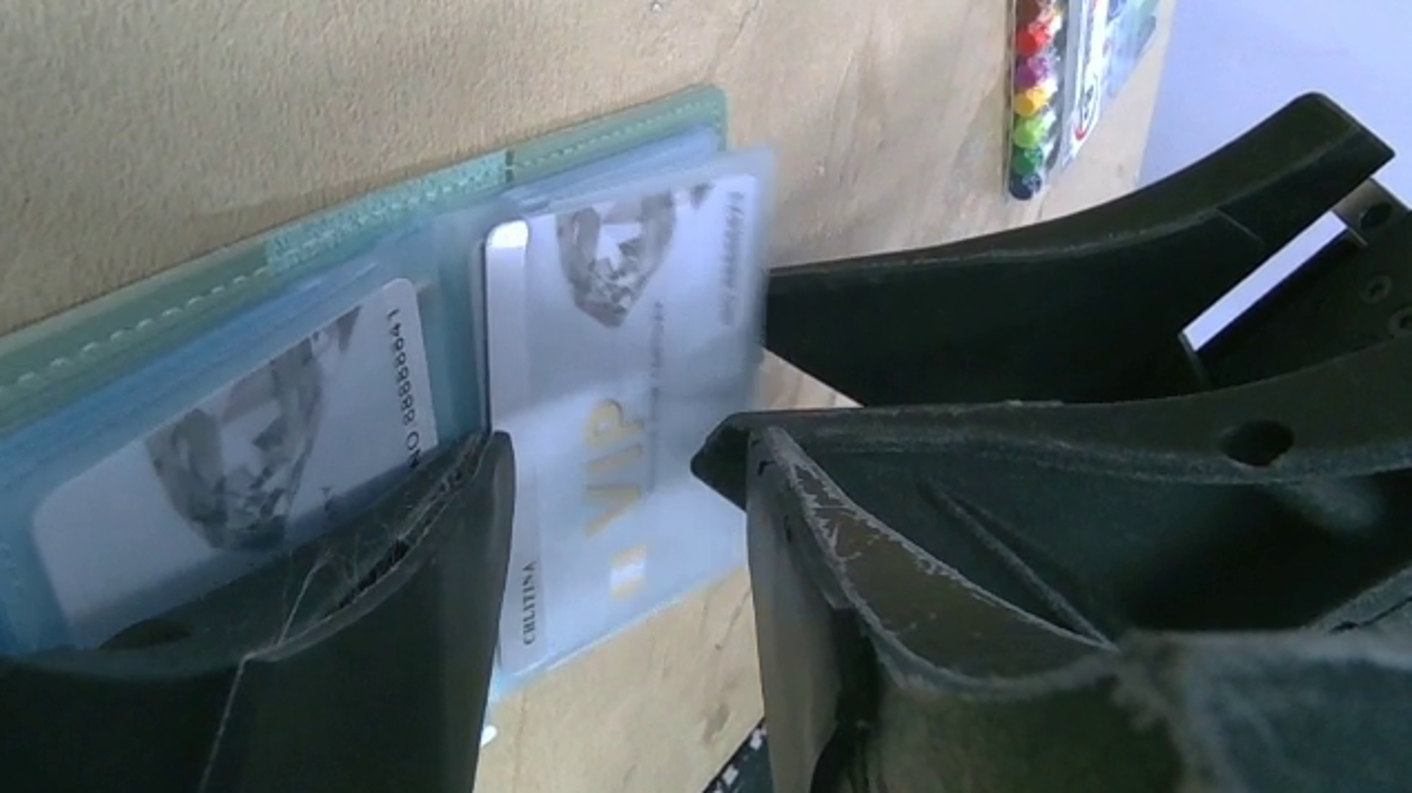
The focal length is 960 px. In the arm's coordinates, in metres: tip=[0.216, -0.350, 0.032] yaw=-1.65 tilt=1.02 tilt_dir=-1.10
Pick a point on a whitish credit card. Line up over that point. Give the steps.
Whitish credit card: pixel (234, 482)
Where the gripper would land: (541, 417)
Error right in the picture ≈ -0.051 m
Error up in the picture ≈ 0.013 m (as if seen from straight overhead; perspective puts the point's pixel below the landing spot)
Picture right, in the arm's axes = (cos(yaw), sin(yaw)) = (cos(-1.65), sin(-1.65)) = (-0.079, -0.997)
Picture up, in the arm's axes = (-sin(yaw), cos(yaw)) = (0.997, -0.079)
Move = error right × picture right + error up × picture up = -0.051 × (-0.079, -0.997) + 0.013 × (0.997, -0.079) = (0.017, 0.050) m
Target = tip + move = (0.216, -0.350) + (0.017, 0.050) = (0.233, -0.300) m
Distance to move = √(0.017² + 0.050²) = 0.053 m
Lined up before moving (within 0.02 m)? 0.053 ≥ 0.02, so no
